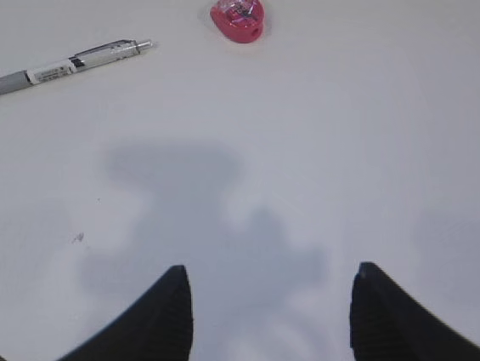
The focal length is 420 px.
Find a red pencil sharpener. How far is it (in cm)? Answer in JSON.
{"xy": [239, 19], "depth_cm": 33.3}
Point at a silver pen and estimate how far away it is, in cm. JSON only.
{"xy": [114, 51], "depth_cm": 32.7}
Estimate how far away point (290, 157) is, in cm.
32.1
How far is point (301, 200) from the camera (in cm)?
31.2
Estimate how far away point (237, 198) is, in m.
0.309
